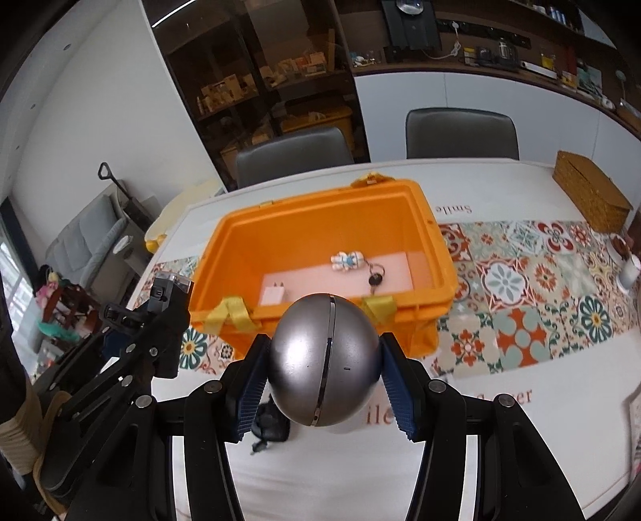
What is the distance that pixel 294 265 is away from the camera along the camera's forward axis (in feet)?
1.395

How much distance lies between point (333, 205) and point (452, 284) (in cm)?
19.8

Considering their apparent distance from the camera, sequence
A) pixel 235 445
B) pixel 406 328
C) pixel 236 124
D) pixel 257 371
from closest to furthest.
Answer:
pixel 257 371, pixel 406 328, pixel 235 445, pixel 236 124

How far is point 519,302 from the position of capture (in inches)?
11.62

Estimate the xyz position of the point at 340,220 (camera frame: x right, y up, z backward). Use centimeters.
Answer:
(2.3, 8.0, -34.9)

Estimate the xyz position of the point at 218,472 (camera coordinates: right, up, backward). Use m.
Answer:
(-0.026, -0.048, -0.042)

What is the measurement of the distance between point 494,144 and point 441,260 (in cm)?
65.5

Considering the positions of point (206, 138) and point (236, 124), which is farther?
point (236, 124)

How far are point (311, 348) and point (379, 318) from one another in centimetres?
10.5

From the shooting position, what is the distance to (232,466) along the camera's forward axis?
0.250 metres

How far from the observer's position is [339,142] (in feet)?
2.102

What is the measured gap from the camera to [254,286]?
0.414m

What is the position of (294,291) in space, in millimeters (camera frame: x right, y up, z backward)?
(-50, -25, -407)

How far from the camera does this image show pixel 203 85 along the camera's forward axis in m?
0.958

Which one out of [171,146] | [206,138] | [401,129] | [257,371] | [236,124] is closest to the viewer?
[257,371]

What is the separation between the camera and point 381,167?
62.6 cm

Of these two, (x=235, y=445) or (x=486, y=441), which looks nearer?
(x=486, y=441)

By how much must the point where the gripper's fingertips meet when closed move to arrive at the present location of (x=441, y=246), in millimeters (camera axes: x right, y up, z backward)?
(113, 66, -91)

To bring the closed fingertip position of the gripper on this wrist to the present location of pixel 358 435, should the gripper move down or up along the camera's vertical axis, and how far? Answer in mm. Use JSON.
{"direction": "down", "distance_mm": 157}

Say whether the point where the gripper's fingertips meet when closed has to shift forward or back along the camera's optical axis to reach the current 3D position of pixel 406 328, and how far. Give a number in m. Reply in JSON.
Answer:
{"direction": "forward", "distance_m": 0.107}

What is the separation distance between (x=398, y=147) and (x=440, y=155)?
447mm

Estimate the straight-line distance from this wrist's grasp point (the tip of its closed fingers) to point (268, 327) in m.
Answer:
0.129

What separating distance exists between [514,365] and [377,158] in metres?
1.046

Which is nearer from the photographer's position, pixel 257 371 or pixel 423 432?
pixel 423 432

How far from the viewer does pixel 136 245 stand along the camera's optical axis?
60.99 inches

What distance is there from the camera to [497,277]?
1.095ft

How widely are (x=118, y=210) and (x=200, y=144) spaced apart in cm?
128.9
